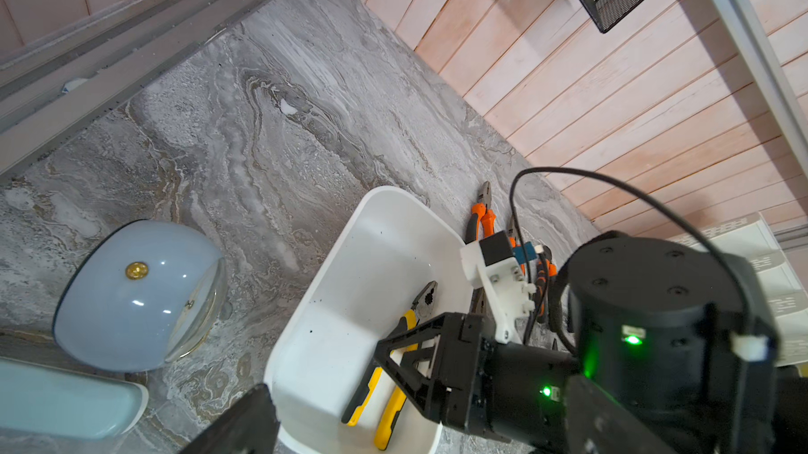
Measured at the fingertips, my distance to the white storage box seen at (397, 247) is 29 cm.
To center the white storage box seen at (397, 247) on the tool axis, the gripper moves 3 cm to the left and 12 cm down.
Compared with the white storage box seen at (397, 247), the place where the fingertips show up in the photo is lower.
